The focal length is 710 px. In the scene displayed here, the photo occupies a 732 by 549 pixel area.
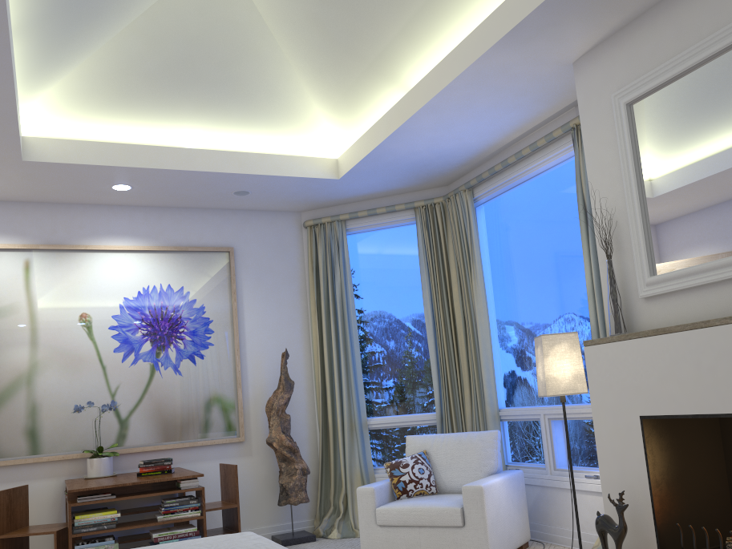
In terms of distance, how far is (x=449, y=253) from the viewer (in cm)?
520

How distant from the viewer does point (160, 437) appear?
16.3ft

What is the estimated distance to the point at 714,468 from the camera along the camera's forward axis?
10.1ft

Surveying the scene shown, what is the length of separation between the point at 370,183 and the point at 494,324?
1351 mm

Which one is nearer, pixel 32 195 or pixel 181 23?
pixel 181 23

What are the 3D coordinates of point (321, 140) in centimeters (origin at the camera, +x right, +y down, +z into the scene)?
(-31, -94, 504)

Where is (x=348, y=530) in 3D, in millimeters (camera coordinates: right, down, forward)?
(-127, 1850, 5069)

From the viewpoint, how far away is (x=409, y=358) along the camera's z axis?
17.6 feet

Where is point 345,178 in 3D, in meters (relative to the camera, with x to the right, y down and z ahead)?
(-0.15, -0.67, 5.00)

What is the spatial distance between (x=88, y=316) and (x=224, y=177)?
1366mm

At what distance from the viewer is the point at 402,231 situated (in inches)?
218

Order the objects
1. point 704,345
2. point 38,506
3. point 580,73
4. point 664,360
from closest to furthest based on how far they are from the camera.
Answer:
point 704,345 → point 664,360 → point 580,73 → point 38,506

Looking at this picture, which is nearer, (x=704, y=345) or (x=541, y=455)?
(x=704, y=345)

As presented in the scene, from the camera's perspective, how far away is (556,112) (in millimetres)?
4134

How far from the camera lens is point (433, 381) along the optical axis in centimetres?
513

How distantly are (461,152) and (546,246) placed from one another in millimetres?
837

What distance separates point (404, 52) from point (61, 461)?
11.2 ft

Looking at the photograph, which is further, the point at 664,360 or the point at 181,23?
the point at 181,23

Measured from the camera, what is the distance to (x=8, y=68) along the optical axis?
3148 millimetres

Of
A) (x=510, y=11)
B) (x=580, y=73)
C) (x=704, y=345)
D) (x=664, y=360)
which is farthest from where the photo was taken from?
(x=580, y=73)

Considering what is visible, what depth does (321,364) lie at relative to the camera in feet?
18.1

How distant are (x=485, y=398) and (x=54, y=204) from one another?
328 cm

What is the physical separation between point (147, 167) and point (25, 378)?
1637 millimetres
